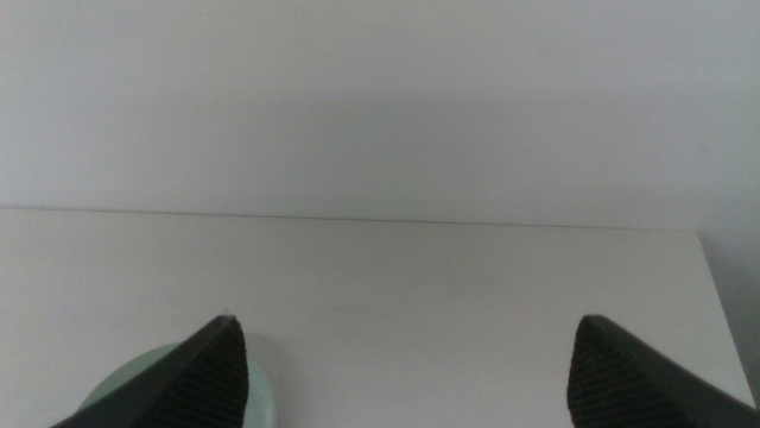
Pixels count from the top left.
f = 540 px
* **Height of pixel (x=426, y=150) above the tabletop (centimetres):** 10.9
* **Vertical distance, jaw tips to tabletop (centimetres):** 34.1
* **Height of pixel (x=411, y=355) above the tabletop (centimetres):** 0.0
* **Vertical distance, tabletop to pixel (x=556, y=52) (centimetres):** 21.2
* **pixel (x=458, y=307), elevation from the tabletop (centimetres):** 0.0
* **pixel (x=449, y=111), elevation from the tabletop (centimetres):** 15.5
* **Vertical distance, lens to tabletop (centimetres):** 44.4
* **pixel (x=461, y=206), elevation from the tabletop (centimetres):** 3.1
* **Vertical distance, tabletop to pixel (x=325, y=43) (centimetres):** 23.1
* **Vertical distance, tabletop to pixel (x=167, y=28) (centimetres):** 25.2
